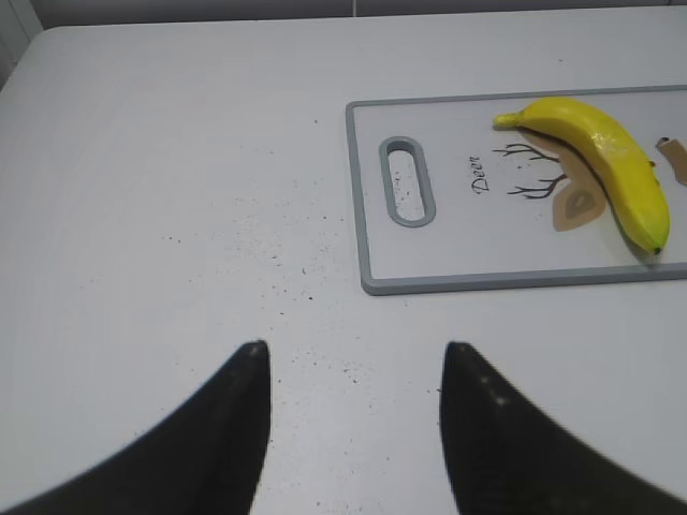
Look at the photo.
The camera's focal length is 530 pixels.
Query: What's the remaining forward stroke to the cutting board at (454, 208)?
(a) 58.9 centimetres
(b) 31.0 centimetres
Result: (b) 31.0 centimetres
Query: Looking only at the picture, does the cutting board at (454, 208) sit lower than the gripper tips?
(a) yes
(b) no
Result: (b) no
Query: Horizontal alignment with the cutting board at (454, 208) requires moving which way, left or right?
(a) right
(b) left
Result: (a) right
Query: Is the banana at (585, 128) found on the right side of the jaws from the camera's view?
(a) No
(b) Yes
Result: (b) Yes
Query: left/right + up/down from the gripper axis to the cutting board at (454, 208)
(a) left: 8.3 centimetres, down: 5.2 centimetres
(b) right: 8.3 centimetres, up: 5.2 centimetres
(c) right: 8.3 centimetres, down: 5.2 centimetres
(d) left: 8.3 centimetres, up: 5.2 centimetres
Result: (c) right: 8.3 centimetres, down: 5.2 centimetres
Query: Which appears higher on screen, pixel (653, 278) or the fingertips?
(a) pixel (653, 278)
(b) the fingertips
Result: (a) pixel (653, 278)
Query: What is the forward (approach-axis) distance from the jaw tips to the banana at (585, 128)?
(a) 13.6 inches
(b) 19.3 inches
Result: (a) 13.6 inches
